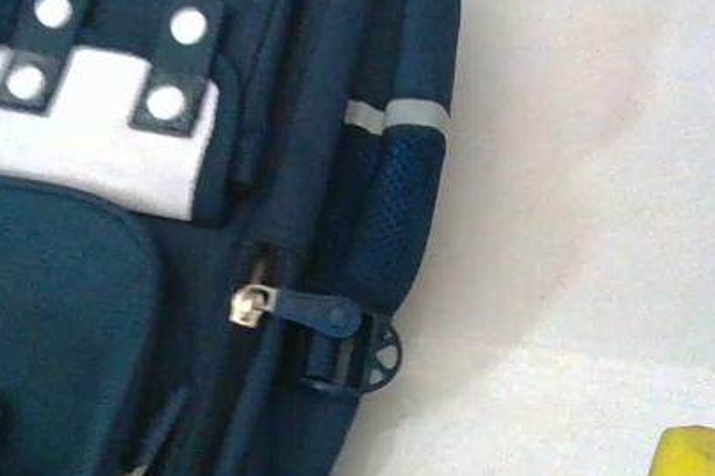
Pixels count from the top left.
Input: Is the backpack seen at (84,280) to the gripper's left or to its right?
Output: I'm going with left.
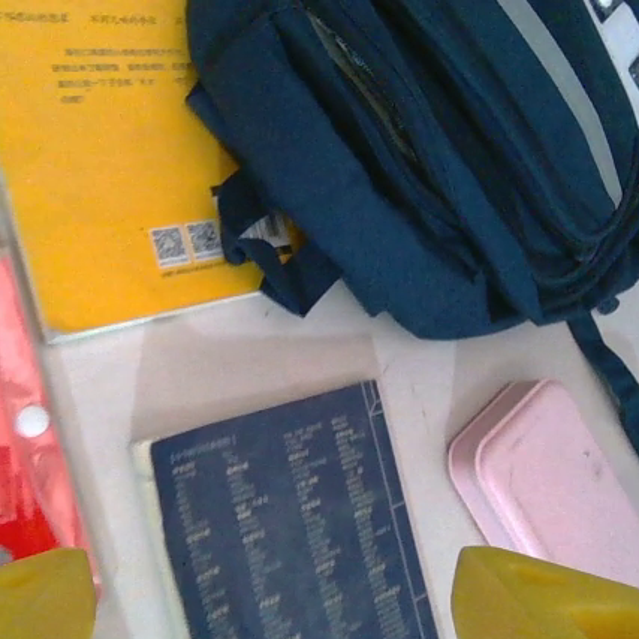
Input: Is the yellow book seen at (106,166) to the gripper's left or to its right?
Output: I'm going with left.
